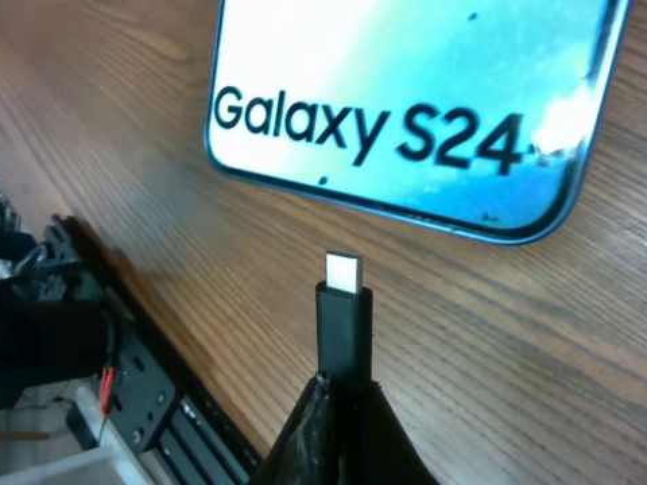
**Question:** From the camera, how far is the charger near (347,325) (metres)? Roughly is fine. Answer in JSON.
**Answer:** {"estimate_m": 0.08}

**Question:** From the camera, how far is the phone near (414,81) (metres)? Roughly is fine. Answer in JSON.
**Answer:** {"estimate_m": 0.07}

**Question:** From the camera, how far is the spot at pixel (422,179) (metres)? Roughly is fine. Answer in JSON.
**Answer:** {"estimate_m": 0.07}

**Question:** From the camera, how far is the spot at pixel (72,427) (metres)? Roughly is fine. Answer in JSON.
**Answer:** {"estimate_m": 2.11}

